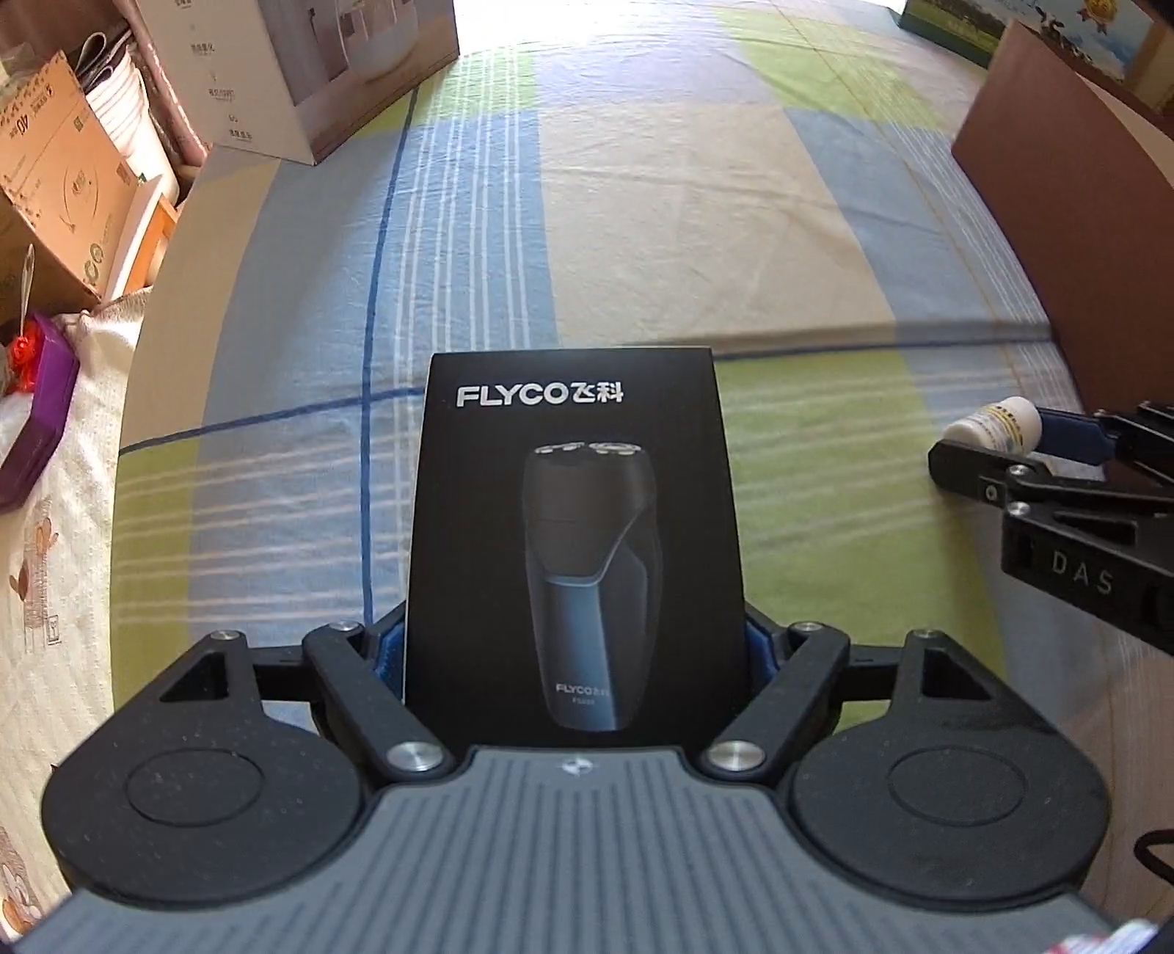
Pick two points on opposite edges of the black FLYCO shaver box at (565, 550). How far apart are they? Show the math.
Real span ≈ 7.5 cm
Edges: (411, 552), (737, 549)
Span in the image = √((737 − 411)² + (552 − 549)²) = 326 px
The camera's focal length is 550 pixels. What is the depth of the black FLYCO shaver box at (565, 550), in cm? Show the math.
Depth = focal length × real span ÷ span in the image = 550 × 7.5 ÷ 326 = 12.7 cm
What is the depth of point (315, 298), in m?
0.203
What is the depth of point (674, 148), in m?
0.237
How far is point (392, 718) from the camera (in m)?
0.068
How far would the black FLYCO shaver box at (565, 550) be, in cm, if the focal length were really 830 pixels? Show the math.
Depth = focal length × real span ÷ span in the image = 830 × 7.5 ÷ 326 = 19.1 cm
